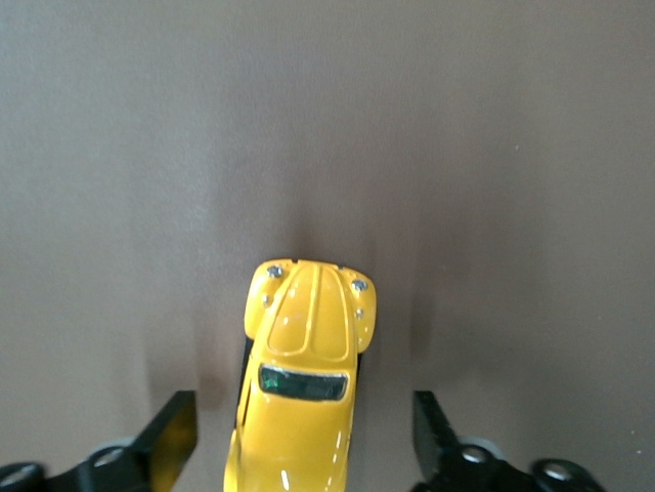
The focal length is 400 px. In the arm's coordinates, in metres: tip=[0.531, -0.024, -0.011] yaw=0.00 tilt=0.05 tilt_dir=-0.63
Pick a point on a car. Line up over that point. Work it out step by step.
Car: pixel (305, 390)
Going straight down, the gripper lands at: (305, 400)
Gap right in the picture ≈ 0.002 m
Gap up in the picture ≈ 0.021 m
Picture right, in the arm's axes = (cos(yaw), sin(yaw)) = (cos(0.00), sin(0.00)) = (1.000, 0.000)
Picture up, in the arm's axes = (-sin(yaw), cos(yaw)) = (0.000, 1.000)
Move = gap right × picture right + gap up × picture up = 0.002 × (1.000, 0.000) + 0.021 × (0.000, 1.000) = (0.002, 0.021) m
Target = tip + move = (0.531, -0.024) + (0.002, 0.021) = (0.533, -0.003) m
Distance to move = √(0.002² + 0.021²) = 0.021 m
Lined up to begin with (within 0.02 m)? 0.021 ≥ 0.02, so no
